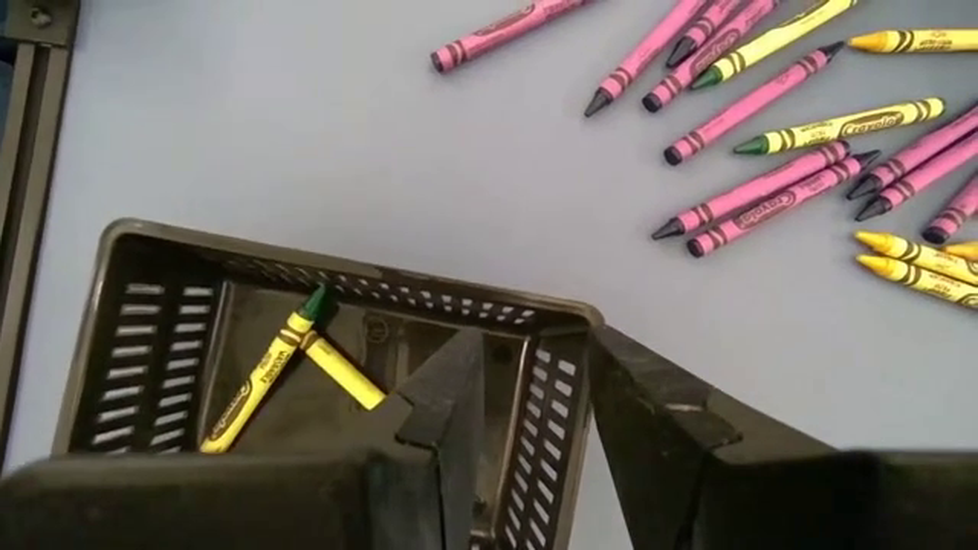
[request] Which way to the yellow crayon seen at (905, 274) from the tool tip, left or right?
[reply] right
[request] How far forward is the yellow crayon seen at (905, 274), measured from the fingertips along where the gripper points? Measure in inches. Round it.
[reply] around 4 in
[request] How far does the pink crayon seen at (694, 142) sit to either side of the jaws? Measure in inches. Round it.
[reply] right: 3 in
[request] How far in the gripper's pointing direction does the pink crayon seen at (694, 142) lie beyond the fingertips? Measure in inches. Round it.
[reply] around 5 in
